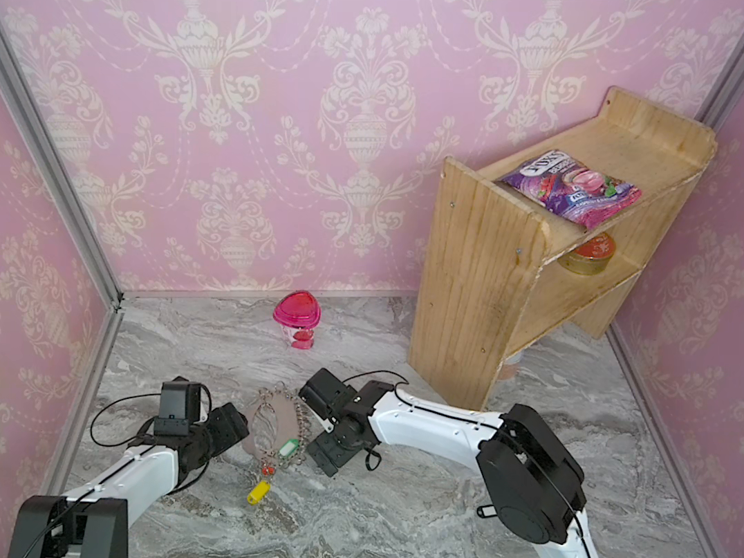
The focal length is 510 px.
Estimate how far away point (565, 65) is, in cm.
86.4
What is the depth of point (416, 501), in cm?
90.6
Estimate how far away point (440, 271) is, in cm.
86.3
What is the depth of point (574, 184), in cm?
72.8
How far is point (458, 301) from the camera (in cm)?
85.9
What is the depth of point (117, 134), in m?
0.97
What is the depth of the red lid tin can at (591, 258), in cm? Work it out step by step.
Edge pixels: (567, 272), (615, 244)
Actual size ~ 10.1 cm
Apparent size = sqrt((615 - 567)**2 + (272 - 244)**2) = 56 px
Depth = focal length * actual size / apparent size = 510 * 10.1 / 56 = 92.0 cm
